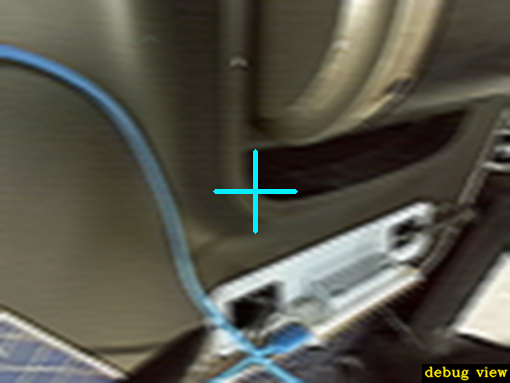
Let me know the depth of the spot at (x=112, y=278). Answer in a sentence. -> The photo places the spot at (x=112, y=278) at a depth of 0.177 metres.
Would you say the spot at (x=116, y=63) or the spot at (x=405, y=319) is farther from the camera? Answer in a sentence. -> For the spot at (x=116, y=63) versus the spot at (x=405, y=319), the deeper object is the spot at (x=405, y=319).
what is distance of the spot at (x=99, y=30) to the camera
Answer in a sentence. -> From the viewpoint of this photo, the spot at (x=99, y=30) is 0.144 metres away.
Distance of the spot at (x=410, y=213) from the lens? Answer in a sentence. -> Along the camera's viewing axis, the spot at (x=410, y=213) is 0.304 metres out.
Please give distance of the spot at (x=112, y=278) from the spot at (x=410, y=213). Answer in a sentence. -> As the crow flies, the spot at (x=112, y=278) to the spot at (x=410, y=213) is 0.237 metres.
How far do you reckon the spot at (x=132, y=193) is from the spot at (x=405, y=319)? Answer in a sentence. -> The distance from the spot at (x=132, y=193) to the spot at (x=405, y=319) is 1.094 metres.
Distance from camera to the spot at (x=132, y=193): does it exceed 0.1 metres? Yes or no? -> yes
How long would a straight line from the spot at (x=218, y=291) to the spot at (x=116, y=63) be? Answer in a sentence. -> The actual distance between the spot at (x=218, y=291) and the spot at (x=116, y=63) is close to 0.134 metres.
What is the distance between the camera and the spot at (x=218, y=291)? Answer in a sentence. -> The spot at (x=218, y=291) is at a depth of 0.216 metres.
